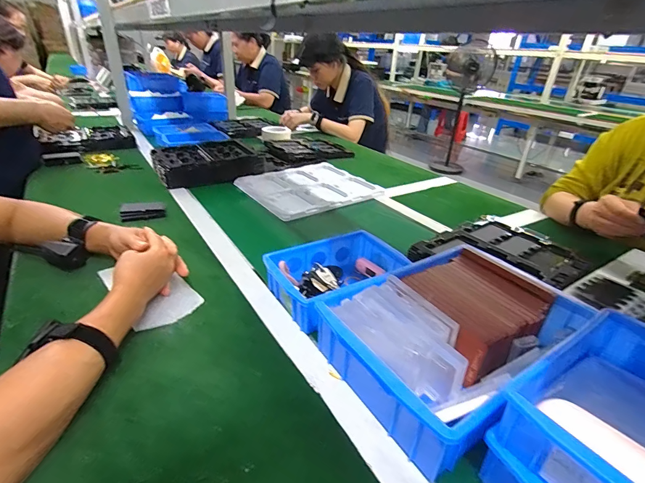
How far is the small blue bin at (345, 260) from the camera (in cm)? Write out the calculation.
Edge pixels: (285, 309), (382, 240)
Actual size ≈ 18.8 cm
Size in pixels = sqrt((382 - 285)^2 + (309 - 240)^2) = 119 px
Focal length ≈ 350 px
Distance = focal length * actual size / size in pixels = 350 * 18.8 / 119 = 55.3 cm
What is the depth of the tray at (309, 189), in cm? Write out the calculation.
Edge pixels: (234, 181), (383, 191)
Actual size ≈ 40.5 cm
Size in pixels = sqrt((383 - 234)^2 + (191 - 181)^2) = 149 px
Distance = focal length * actual size / size in pixels = 350 * 40.5 / 149 = 95.1 cm
